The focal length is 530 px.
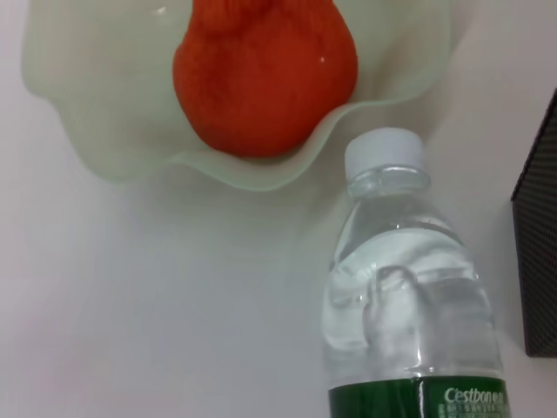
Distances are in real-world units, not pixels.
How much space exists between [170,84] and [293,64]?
91mm

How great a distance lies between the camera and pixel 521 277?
8.59 inches

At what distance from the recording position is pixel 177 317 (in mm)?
246

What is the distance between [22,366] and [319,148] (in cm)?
17.6

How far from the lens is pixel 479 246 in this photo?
0.761 feet

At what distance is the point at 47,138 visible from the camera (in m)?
0.307

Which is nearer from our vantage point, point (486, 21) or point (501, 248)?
point (501, 248)

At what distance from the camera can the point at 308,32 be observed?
233mm

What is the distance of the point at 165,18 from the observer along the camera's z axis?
0.309 metres

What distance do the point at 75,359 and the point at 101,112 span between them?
117 mm

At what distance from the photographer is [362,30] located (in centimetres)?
28.3

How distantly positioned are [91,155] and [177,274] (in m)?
0.068

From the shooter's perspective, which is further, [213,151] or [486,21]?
[486,21]

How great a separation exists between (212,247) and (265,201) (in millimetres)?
34

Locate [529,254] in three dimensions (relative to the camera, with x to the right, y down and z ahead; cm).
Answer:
(9.5, 1.7, 20.6)

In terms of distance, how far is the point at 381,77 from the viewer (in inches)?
10.23

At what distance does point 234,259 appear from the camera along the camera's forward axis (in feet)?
0.831

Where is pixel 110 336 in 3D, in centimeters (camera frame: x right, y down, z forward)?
(-8.2, 5.9, 24.9)

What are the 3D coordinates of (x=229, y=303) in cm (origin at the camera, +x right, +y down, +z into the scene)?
(-2.6, 4.3, 24.5)

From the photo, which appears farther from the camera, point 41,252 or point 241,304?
point 41,252

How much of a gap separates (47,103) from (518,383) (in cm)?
28.9
